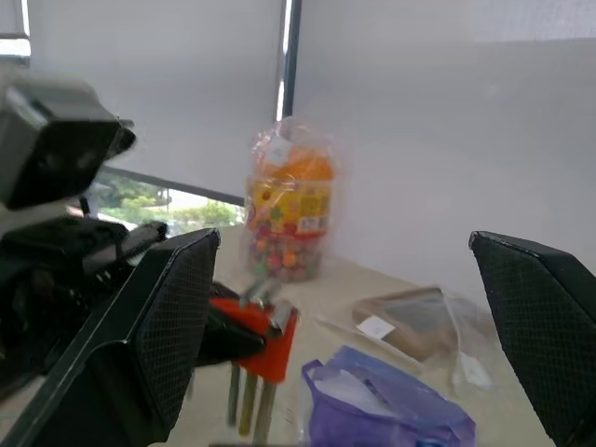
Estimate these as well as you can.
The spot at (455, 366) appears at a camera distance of 40.6 centimeters.
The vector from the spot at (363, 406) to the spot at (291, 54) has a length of 74.4 centimeters.
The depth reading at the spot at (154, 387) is 6.4 centimeters.
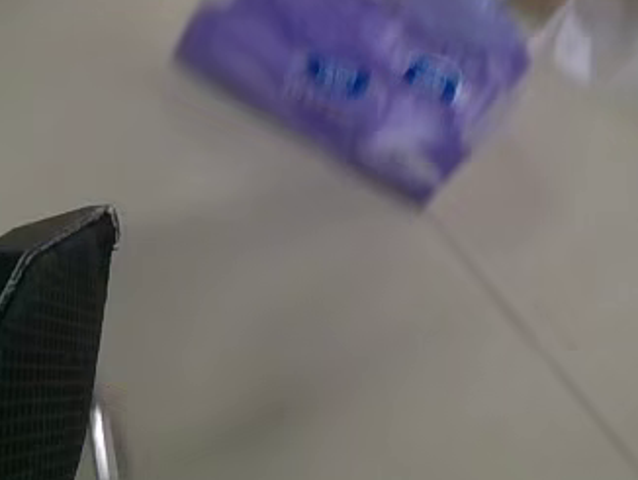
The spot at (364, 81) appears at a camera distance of 29.9 centimeters.
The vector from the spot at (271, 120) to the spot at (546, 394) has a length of 14.5 centimeters.
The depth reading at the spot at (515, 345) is 29.6 centimeters.
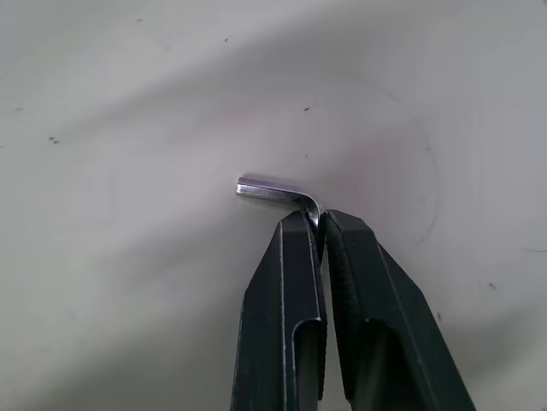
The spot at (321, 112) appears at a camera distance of 10.9 centimeters.
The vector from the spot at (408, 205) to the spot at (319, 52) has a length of 5.8 centimeters.
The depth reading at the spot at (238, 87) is 10.9 centimeters.
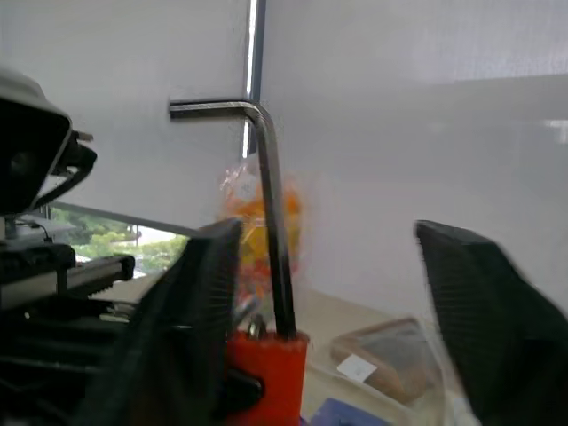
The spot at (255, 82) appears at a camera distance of 80.5 centimeters.
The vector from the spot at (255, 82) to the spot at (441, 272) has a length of 79.1 centimeters.
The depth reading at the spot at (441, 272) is 8.6 centimeters.
